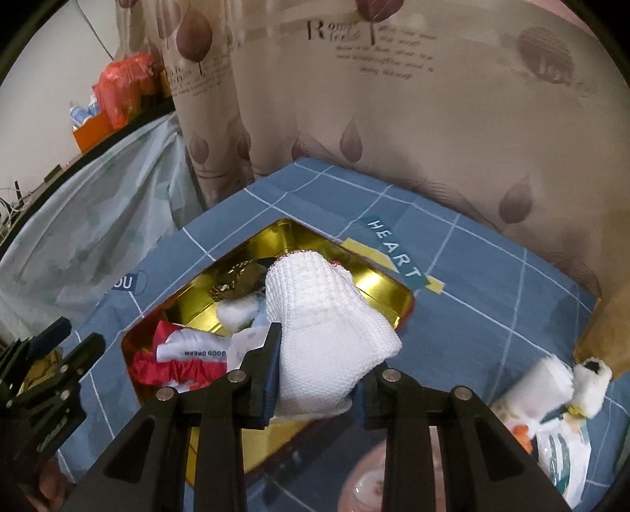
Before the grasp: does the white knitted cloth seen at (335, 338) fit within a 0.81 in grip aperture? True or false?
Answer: false
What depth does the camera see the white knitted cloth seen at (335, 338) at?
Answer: 3.7 in
